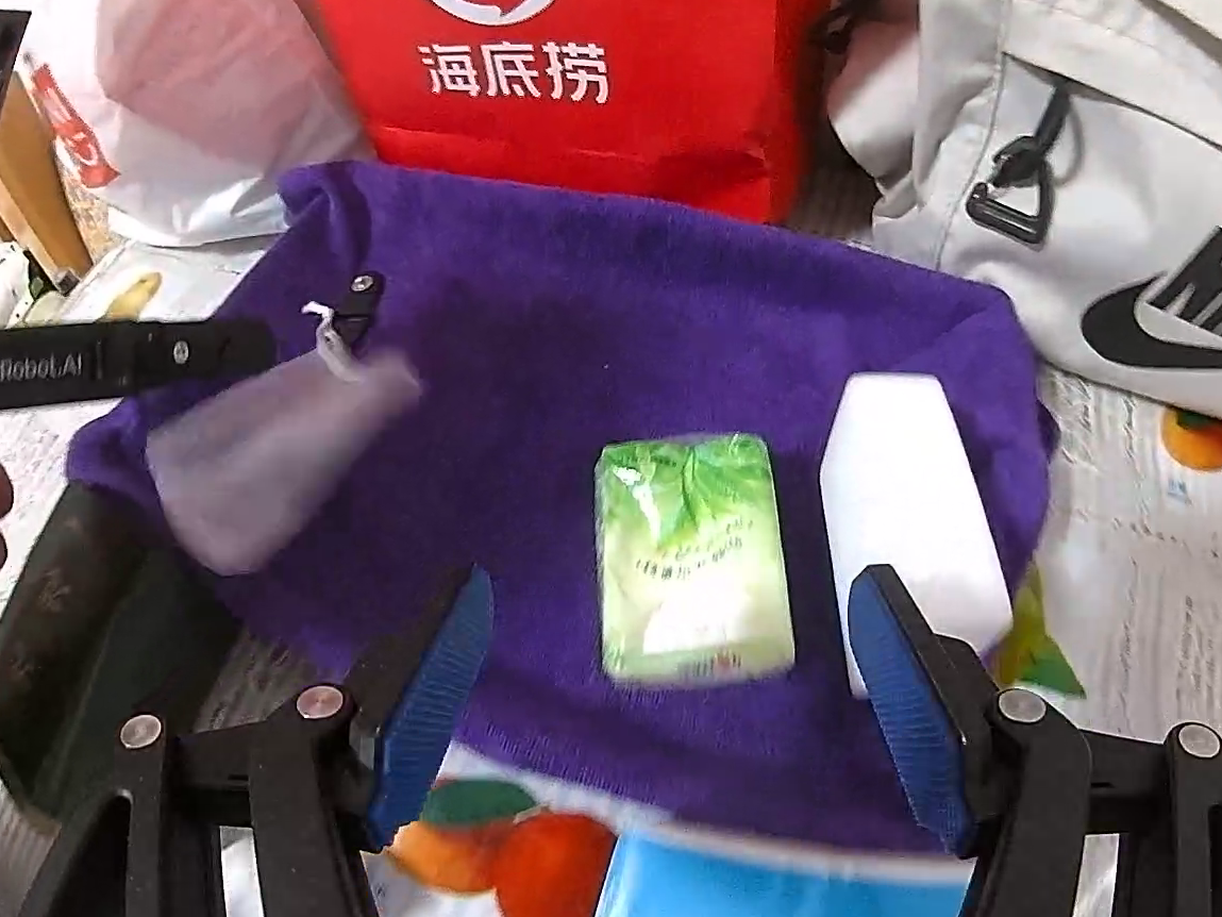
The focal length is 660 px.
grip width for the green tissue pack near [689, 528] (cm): 5.4
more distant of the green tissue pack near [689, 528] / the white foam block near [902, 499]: green tissue pack
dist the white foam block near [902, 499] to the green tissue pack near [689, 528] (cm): 6.7
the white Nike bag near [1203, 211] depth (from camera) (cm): 17.0
